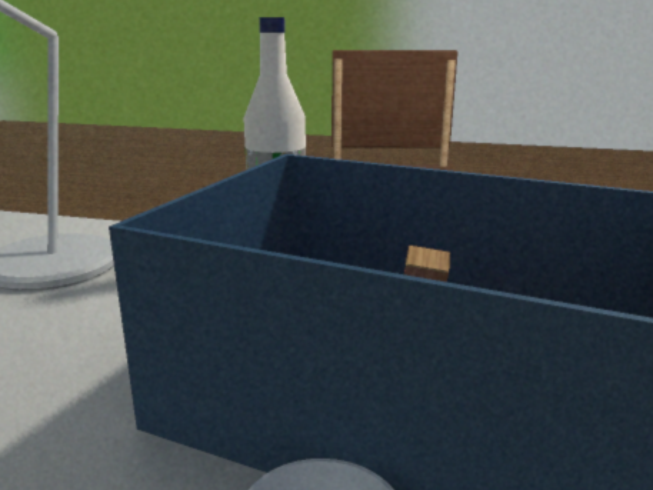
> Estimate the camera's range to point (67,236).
0.856m
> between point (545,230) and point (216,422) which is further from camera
point (545,230)
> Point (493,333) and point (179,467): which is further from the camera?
point (179,467)
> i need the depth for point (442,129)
2.178m
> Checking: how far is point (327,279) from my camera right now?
0.364m
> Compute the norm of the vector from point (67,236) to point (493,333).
0.694m
